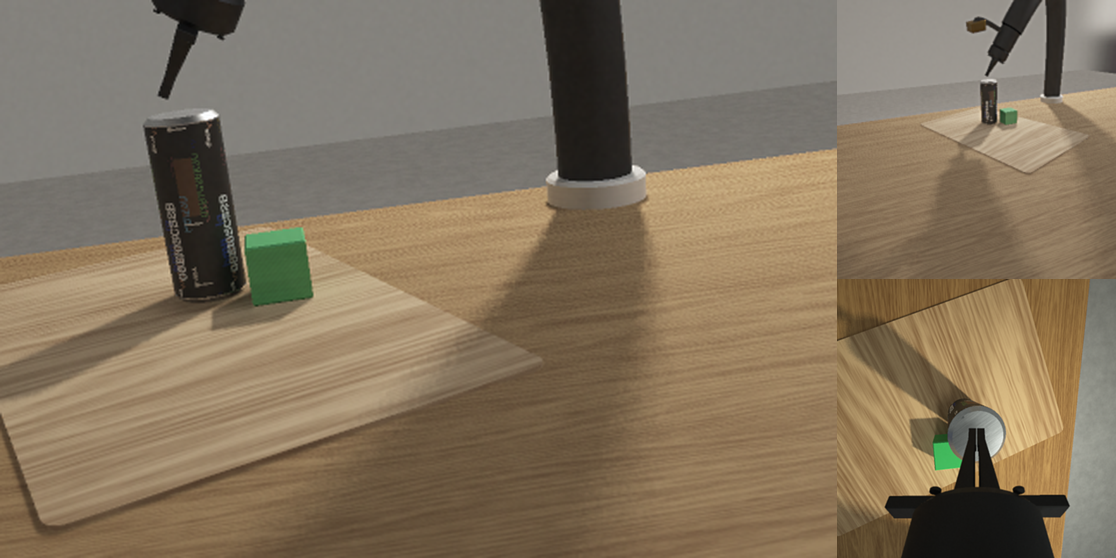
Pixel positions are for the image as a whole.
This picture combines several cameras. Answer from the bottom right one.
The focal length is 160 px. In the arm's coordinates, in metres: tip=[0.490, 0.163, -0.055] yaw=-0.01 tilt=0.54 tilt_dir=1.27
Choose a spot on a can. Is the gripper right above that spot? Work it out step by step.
Can: at (975, 421)
Where the gripper would land: (973, 427)
Error right in the picture ≈ 0.002 m
Error up in the picture ≈ 0.005 m
Picture right, in the arm's axes = (cos(yaw), sin(yaw)) = (cos(-0.01), sin(-0.01)) = (1.000, -0.010)
Picture up, in the arm's axes = (-sin(yaw), cos(yaw)) = (0.010, 1.000)
Move = error right * picture right + error up * picture up = 0.002 * (1.000, -0.010) + 0.005 * (0.010, 1.000) = (0.002, 0.005) m
New position = tip + move = (0.490, 0.163) + (0.002, 0.005) = (0.492, 0.168) m
Distance to move = sqrt(0.002^2 + 0.005^2) = 0.005 m
Lined up (within 0.02 m)? 0.005 < 0.02, so yes
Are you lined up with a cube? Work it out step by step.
Cube: at (944, 454)
Where the gripper would land: (973, 427)
Error right in the picture ≈ -0.029 m
Error up in the picture ≈ -0.059 m
Picture right, in the arm's axes = (cos(yaw), sin(yaw)) = (cos(-0.01), sin(-0.01)) = (1.000, -0.010)
Picture up, in the arm's axes = (-sin(yaw), cos(yaw)) = (0.010, 1.000)
Move = error right * picture right + error up * picture up = -0.029 * (1.000, -0.010) + (-0.059) * (0.010, 1.000) = (-0.030, -0.059) m
New position = tip + move = (0.490, 0.163) + (-0.030, -0.059) = (0.460, 0.104) m
Distance to move = sqrt((-0.030)^2 + (-0.059)^2) = 0.066 m
Lined up (within 0.02 m)? 0.066 >= 0.02, so no
